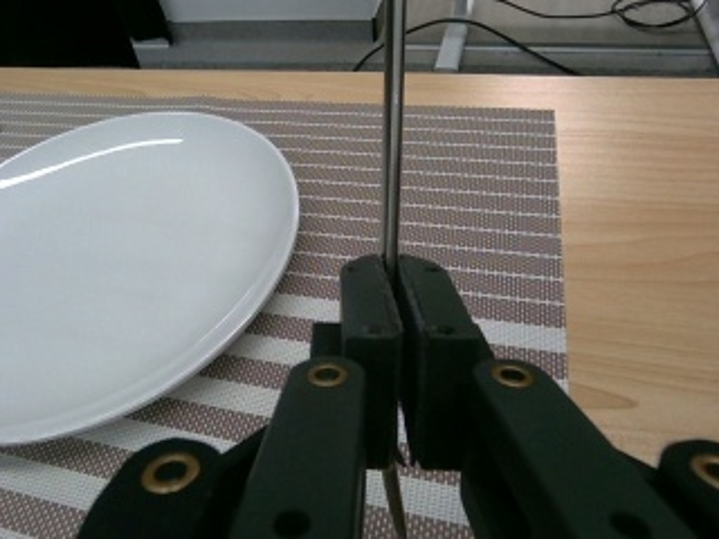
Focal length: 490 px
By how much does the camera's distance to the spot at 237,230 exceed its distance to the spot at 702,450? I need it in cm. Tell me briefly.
Around 18.1 centimeters deeper.
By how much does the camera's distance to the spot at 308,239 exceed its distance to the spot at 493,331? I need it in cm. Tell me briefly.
Around 4.2 centimeters deeper.
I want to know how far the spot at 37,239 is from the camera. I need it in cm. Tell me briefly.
About 25.2 centimeters from the camera.
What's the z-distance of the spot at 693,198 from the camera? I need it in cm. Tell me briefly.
Roughly 23.4 centimeters.
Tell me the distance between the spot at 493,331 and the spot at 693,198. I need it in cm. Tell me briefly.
About 12.5 centimeters apart.
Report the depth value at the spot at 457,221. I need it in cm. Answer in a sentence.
The camera is 23.8 centimeters from the spot at 457,221.
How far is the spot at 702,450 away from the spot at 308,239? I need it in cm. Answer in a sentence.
It's about 19.6 centimeters.
